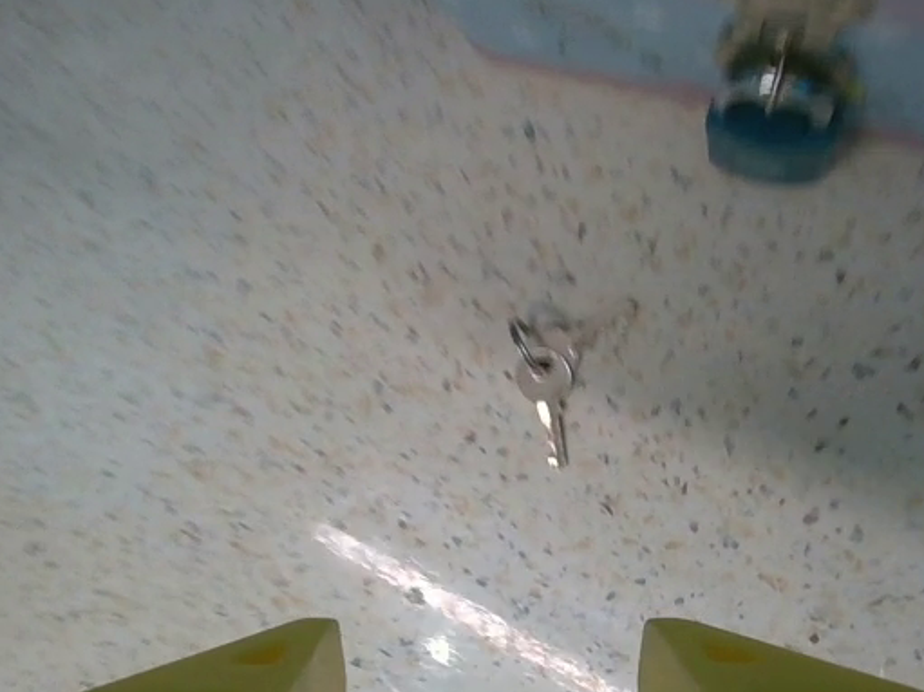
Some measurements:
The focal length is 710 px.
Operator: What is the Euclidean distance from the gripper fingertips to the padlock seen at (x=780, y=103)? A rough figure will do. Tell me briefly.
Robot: Estimated at 4 inches.
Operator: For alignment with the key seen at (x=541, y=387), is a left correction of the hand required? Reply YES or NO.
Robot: NO.
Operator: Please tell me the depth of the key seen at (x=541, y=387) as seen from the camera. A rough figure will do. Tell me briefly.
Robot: Its depth is about 7 inches.
